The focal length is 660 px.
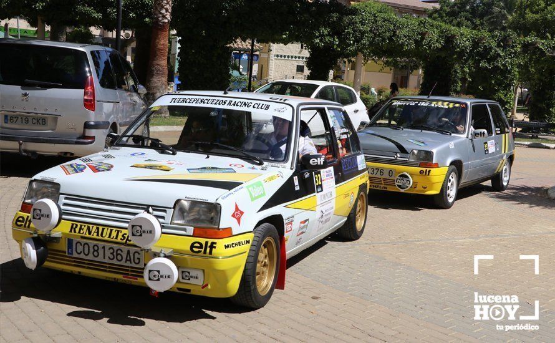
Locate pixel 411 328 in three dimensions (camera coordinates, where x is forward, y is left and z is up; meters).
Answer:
(5.30, -1.07, -1.26)

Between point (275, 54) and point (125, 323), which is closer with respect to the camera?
point (125, 323)

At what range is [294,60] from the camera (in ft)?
207

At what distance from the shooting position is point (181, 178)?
5.05 metres

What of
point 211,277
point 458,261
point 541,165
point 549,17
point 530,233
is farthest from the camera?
point 549,17

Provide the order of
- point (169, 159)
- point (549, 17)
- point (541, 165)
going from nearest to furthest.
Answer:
point (169, 159)
point (541, 165)
point (549, 17)

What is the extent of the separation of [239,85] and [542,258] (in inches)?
963

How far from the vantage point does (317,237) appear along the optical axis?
6.66 m

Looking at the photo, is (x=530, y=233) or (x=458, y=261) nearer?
(x=458, y=261)

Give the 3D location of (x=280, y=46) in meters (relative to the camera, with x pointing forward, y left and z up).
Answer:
(61.56, -0.26, 11.60)

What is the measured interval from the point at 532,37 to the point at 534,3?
588 cm

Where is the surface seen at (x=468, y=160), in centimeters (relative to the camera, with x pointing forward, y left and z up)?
(1129, -324, 19)

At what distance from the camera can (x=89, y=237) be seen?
4.76 m

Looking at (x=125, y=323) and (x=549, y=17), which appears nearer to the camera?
(x=125, y=323)

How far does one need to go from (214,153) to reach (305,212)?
3.22ft

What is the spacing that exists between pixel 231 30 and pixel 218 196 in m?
21.6

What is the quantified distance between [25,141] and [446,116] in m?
6.92

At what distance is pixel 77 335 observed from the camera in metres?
4.48

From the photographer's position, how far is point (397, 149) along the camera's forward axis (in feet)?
34.4

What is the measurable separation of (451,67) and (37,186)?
30863mm

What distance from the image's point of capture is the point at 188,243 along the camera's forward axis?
4617mm

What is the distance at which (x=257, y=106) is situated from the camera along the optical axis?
626 cm

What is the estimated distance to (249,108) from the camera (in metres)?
6.22
